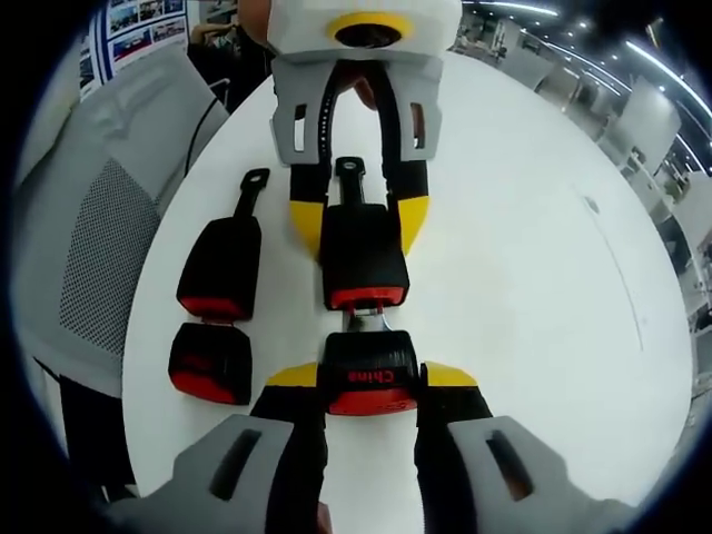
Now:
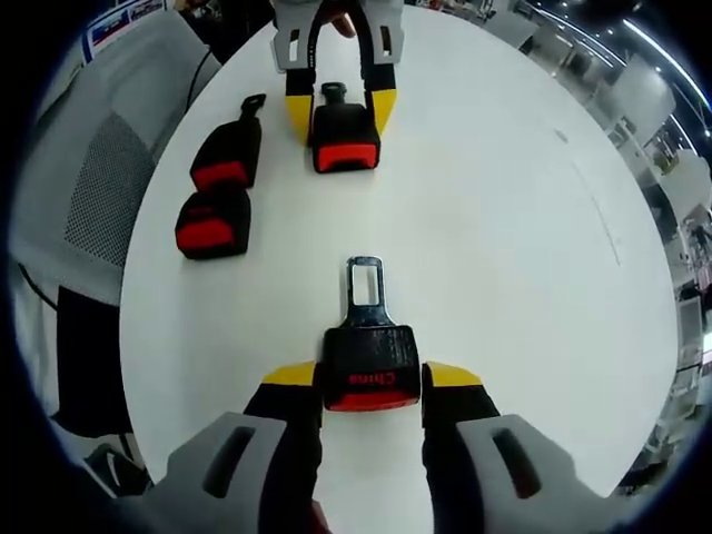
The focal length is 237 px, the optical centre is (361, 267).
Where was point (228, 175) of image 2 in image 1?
[221, 309]
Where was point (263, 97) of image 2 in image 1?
[266, 173]
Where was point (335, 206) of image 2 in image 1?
hidden
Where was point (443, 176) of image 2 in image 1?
[475, 295]
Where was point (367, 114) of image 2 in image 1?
[390, 222]
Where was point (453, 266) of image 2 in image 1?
hidden
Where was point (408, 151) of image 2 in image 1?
[437, 263]
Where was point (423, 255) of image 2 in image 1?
hidden
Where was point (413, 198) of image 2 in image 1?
[440, 334]
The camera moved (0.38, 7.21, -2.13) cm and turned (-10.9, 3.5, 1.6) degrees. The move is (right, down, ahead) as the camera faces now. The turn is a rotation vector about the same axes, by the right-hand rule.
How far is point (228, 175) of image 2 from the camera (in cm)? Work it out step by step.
In image 1: (221, 309)
Lens distortion: too large to triangulate
Depth ~ 14.3 cm
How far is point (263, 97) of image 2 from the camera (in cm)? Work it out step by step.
In image 1: (266, 173)
Lens distortion: too large to triangulate
Depth ~ 20.3 cm
